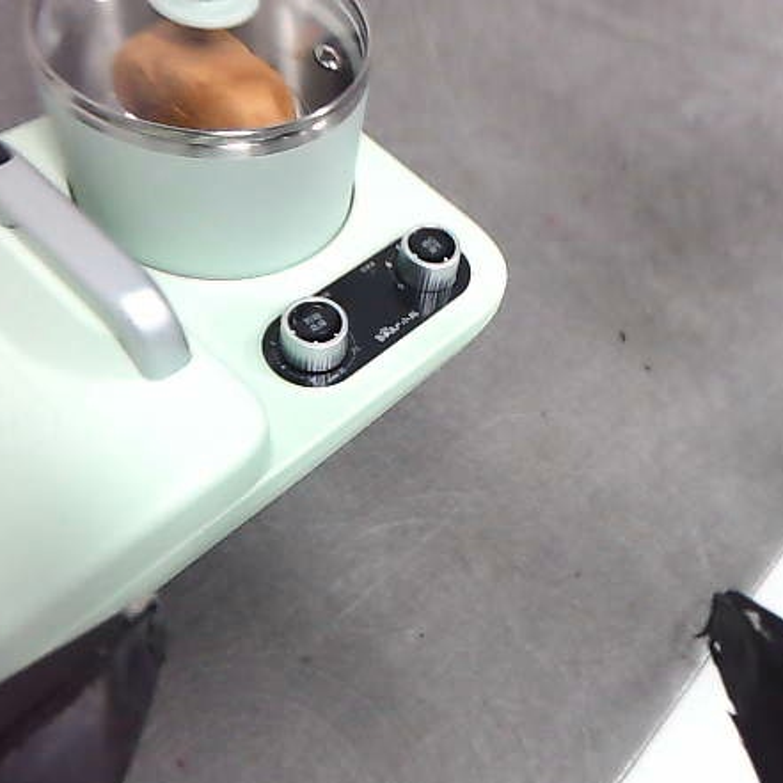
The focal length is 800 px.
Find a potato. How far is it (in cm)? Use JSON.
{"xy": [205, 80], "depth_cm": 37.6}
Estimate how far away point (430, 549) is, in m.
0.419
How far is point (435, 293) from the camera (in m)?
0.432
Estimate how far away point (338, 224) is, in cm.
44.2
